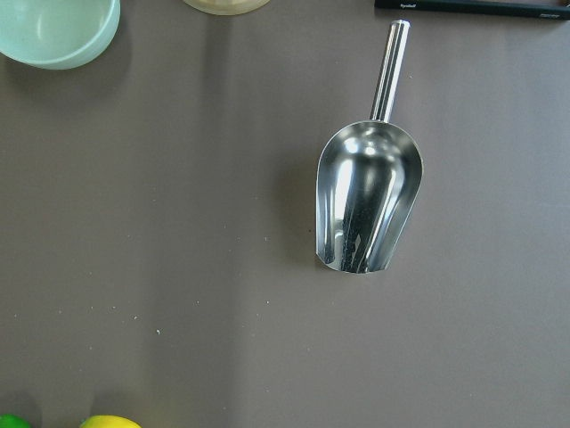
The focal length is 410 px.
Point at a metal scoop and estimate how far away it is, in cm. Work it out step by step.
Pixel: (370, 168)
Edge pixels: (335, 134), (421, 161)
Size in pixels = sqrt((421 - 335)^2 + (161 - 134)^2) = 90 px
Actual size ≈ 8.2 cm
Depth = focal length * actual size / size in pixels = 410 * 8.2 / 90 = 37.4 cm
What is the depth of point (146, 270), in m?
0.417
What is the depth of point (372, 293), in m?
0.411
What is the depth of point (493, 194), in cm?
41.5
